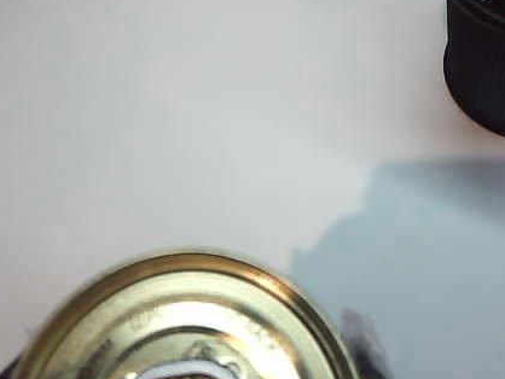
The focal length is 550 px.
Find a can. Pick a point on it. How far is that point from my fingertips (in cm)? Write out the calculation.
Where the fingertips would meet: pixel (196, 350), depth ~ 9.6 cm
Can: pixel (193, 338), depth ~ 8.6 cm
Forward = object depth - fingertip depth = 8.6 - 9.6 = -1.0 cm
Right of the fingertips ~ 0.1 cm
Down from the fingertips ~ -0.6 cm
Distance = sqrt(forward**2 + right**2 + down**2) = sqrt((-1.0)**2 + 0.1**2 + (-0.6)**2) = 1.2 cm
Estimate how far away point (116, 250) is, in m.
0.302
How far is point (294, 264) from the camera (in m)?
0.265
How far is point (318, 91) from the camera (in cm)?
29.5
